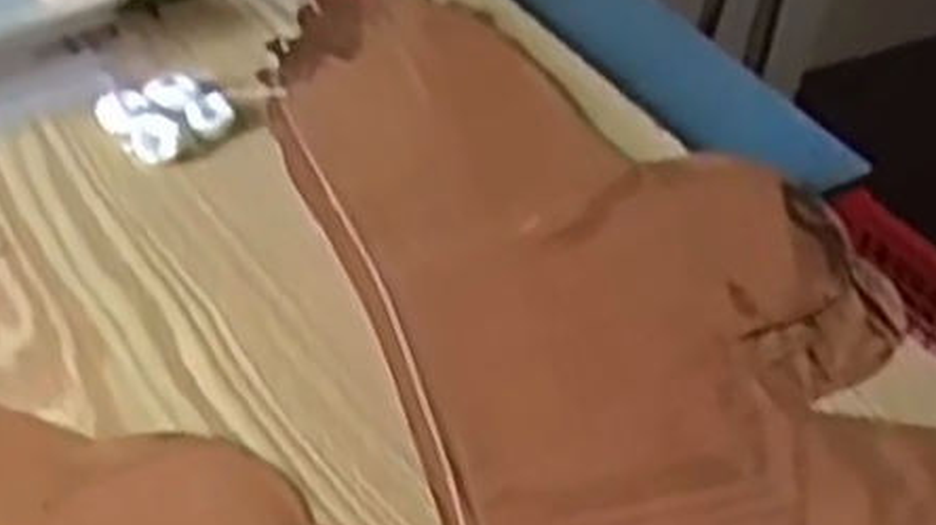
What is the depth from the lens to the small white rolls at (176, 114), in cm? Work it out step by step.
Edge pixels: (110, 135), (232, 100)
Actual size across the line of sight ≈ 5.3 cm
Size in pixels = √((232 - 110)² + (135 - 100)²) = 127 px
Focal length ≈ 1450 px
Distance = focal length · actual size / size in pixels = 1450 · 5.3 / 127 = 60.5 cm
